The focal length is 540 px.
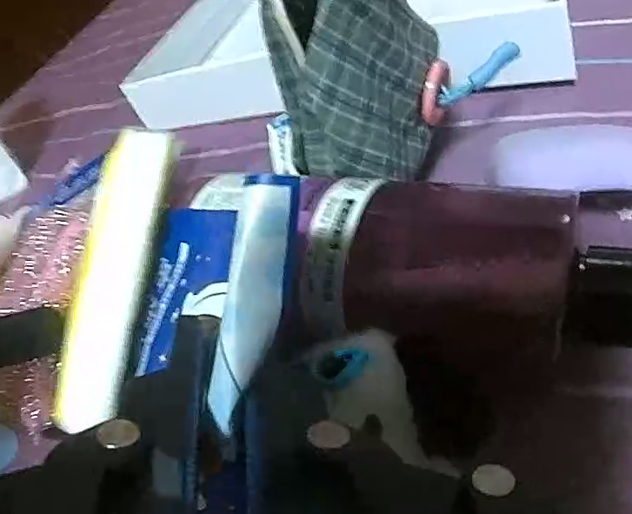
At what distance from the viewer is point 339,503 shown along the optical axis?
74 millimetres

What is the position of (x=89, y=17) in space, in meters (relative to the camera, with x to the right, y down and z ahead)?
(-0.378, -0.409, 0.789)

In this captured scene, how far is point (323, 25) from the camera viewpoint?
145mm

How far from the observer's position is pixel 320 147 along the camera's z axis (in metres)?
0.172

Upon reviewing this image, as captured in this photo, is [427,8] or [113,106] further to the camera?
[113,106]

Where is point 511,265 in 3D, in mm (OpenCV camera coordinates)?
(47, 3, 123)

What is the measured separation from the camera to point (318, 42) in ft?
0.484

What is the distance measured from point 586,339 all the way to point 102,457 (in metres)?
0.120

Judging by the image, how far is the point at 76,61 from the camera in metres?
0.537

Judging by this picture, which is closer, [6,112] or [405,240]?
[405,240]

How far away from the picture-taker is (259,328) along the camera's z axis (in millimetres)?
106

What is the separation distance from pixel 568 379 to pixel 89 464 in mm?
138

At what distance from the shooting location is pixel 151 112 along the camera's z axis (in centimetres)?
32.8

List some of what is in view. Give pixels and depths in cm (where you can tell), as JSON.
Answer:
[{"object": "grey plaid slipper", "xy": [353, 69], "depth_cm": 15.8}, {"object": "blue pouch", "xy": [230, 317]}, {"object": "dark pump bottle", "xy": [466, 286], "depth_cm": 12.6}]

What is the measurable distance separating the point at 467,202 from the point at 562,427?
0.242 ft

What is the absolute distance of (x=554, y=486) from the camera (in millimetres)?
133

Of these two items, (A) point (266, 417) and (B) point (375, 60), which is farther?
(B) point (375, 60)

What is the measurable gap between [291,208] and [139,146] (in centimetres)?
6.9
